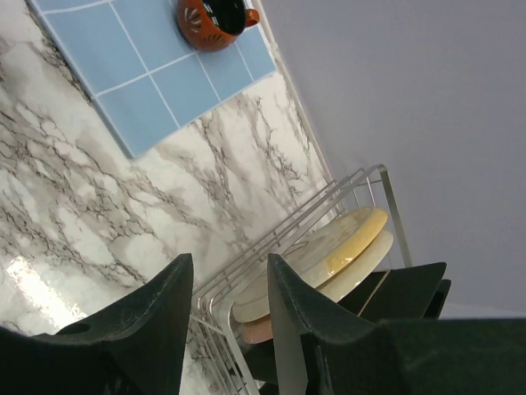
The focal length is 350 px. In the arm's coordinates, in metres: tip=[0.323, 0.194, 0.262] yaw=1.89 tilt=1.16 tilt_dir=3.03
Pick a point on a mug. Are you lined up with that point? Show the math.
Mug: pixel (210, 24)
Going straight down, the gripper lands at: (55, 260)
Error right in the picture ≈ 0.132 m
Error up in the picture ≈ 0.267 m
Picture right, in the arm's axes = (cos(yaw), sin(yaw)) = (cos(1.89), sin(1.89)) = (-0.314, 0.949)
Picture up, in the arm's axes = (-sin(yaw), cos(yaw)) = (-0.949, -0.314)
Move = error right × picture right + error up × picture up = 0.132 × (-0.314, 0.949) + 0.267 × (-0.949, -0.314) = (-0.295, 0.041) m
Target = tip + move = (0.323, 0.194) + (-0.295, 0.041) = (0.028, 0.235) m
Distance to move = √((-0.295)² + 0.041²) = 0.298 m
Lined up (within 0.02 m)? 0.298 ≥ 0.02, so no
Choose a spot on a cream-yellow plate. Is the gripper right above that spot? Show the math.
Cream-yellow plate: pixel (317, 258)
Going straight down, the gripper lands at: (55, 260)
Error right in the picture ≈ 0.184 m
Error up in the picture ≈ 0.000 m
Picture right, in the arm's axes = (cos(yaw), sin(yaw)) = (cos(1.89), sin(1.89)) = (-0.314, 0.949)
Picture up, in the arm's axes = (-sin(yaw), cos(yaw)) = (-0.949, -0.314)
Move = error right × picture right + error up × picture up = 0.184 × (-0.314, 0.949) + 0.000 × (-0.949, -0.314) = (-0.058, 0.175) m
Target = tip + move = (0.323, 0.194) + (-0.058, 0.175) = (0.265, 0.369) m
Distance to move = √((-0.058)² + 0.175²) = 0.184 m
Lined up (within 0.02 m)? 0.184 ≥ 0.02, so no
